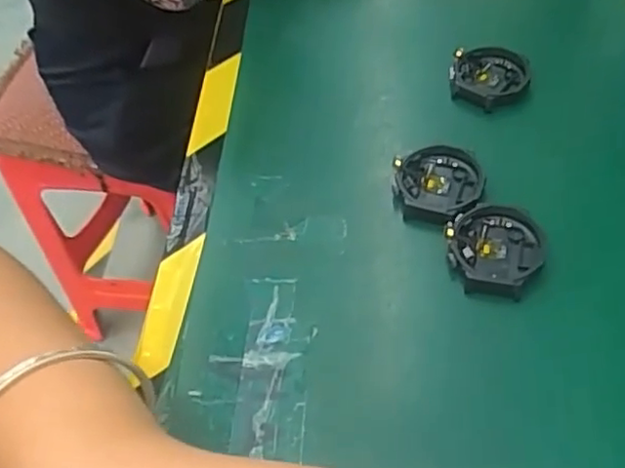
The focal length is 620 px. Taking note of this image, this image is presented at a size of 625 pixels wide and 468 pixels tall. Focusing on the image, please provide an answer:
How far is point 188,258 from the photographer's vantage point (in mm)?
339

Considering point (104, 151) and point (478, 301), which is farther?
point (104, 151)

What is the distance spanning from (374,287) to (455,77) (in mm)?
159

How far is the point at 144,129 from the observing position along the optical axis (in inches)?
26.85

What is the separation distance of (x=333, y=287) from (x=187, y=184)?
0.126 metres

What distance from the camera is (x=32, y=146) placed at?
844mm

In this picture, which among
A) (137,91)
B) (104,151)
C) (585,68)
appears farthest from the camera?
(104,151)

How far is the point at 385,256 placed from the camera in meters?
0.323

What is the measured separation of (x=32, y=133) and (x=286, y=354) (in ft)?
2.208

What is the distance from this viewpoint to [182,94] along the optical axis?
25.07 inches

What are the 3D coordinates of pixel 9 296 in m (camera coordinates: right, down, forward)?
(-0.116, 0.025, 0.266)

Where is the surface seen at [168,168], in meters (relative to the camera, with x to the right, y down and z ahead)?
(-0.150, -0.070, 0.702)

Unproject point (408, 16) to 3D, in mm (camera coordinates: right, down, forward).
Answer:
(78, -175, 494)

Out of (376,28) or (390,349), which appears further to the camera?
(376,28)

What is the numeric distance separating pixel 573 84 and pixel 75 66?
1.602ft

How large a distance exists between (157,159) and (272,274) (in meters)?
0.415

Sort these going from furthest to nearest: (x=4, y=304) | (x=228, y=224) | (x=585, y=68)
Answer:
(x=585, y=68) → (x=228, y=224) → (x=4, y=304)

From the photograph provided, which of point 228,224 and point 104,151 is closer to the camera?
point 228,224

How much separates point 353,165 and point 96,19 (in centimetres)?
35.9

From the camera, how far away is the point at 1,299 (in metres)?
0.264

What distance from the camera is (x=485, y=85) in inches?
15.41

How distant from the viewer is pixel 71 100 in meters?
0.719

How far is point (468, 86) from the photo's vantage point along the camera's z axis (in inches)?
15.15
